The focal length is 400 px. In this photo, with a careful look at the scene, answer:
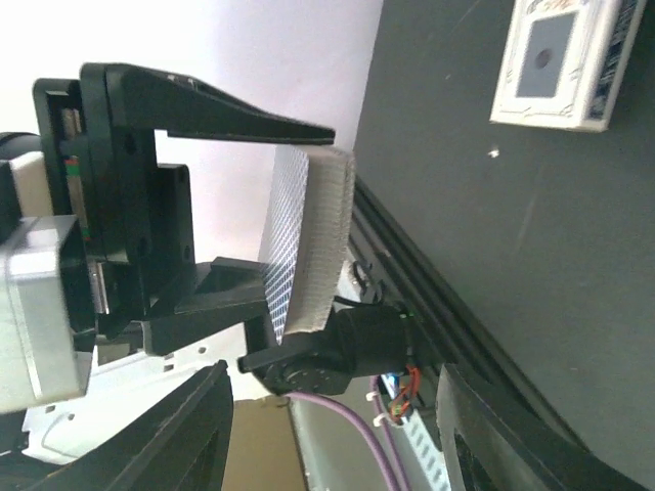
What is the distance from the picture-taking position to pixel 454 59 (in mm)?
316

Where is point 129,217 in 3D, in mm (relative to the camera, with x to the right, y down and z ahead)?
(-72, -11, 147)

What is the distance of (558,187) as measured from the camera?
0.744 feet

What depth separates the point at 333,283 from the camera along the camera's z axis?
13.2 centimetres

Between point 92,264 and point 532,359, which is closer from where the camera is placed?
point 92,264

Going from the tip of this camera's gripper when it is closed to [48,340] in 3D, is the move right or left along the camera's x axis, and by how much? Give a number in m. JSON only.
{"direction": "left", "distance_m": 0.069}

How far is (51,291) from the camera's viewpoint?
3.62 inches

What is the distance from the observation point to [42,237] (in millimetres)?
98

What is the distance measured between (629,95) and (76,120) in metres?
0.24

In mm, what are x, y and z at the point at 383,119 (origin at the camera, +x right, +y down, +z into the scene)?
(65, -139, 437)

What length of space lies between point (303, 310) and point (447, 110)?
0.26m

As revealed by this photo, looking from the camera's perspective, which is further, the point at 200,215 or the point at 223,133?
the point at 200,215

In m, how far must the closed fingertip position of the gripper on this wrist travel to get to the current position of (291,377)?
0.23

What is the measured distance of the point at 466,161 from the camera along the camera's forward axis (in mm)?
305

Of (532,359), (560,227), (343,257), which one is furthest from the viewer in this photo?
(532,359)

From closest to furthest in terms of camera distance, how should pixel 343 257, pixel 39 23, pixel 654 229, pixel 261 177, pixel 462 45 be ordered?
pixel 343 257 < pixel 654 229 < pixel 462 45 < pixel 39 23 < pixel 261 177

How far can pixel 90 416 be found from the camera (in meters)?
0.32

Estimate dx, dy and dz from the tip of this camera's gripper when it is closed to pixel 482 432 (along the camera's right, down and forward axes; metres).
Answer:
(0.025, -0.001, -0.027)

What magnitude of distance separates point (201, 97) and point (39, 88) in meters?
0.05

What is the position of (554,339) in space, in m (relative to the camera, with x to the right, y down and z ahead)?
(0.134, 0.054, 0.231)

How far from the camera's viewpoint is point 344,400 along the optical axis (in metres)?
0.53

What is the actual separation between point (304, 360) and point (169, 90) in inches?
8.98

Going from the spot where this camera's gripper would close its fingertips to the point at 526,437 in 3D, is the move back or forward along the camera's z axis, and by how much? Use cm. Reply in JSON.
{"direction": "back", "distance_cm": 3.7}

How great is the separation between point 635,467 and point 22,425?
422 mm

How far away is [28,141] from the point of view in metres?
0.16

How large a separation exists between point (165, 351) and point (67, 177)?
75mm
